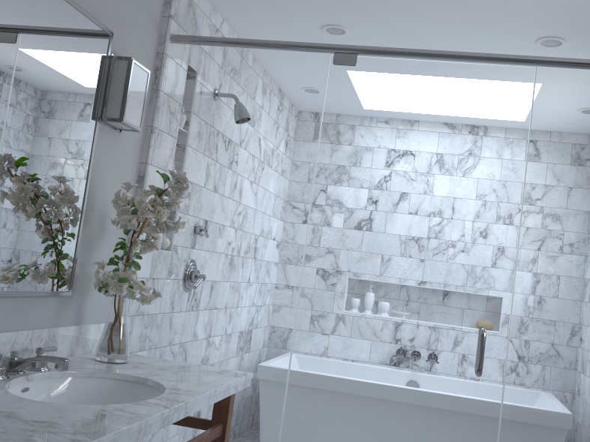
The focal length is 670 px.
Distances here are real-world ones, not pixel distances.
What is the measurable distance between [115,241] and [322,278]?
4357 mm

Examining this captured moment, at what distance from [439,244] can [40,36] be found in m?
5.39

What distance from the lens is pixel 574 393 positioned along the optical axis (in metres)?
6.20

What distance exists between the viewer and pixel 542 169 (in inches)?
286

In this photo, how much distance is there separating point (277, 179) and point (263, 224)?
2.19 ft

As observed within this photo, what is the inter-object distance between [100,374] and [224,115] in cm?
492

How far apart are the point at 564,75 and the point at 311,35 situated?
4.19 m

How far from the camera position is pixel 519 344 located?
250 inches

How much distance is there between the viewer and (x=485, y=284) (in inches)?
261

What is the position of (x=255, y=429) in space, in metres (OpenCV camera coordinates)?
(-0.37, 1.99, 6.39)

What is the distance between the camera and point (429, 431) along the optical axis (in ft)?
17.7

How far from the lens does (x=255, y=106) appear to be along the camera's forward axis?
7307 mm

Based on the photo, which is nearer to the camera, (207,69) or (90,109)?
(90,109)

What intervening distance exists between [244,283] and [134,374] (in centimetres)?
420

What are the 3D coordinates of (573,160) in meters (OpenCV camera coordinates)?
(3.10, -0.67, 7.29)

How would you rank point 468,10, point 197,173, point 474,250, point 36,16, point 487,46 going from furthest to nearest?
point 474,250 > point 197,173 > point 487,46 > point 468,10 > point 36,16

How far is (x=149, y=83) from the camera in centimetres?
287

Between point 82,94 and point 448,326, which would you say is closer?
point 82,94

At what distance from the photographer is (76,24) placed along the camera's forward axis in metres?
2.26

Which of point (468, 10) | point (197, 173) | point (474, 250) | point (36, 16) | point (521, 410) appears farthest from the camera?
point (474, 250)

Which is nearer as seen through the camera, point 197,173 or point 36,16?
point 36,16

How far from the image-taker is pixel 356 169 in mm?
7531

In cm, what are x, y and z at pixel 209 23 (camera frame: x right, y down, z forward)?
(-43, -98, 332)
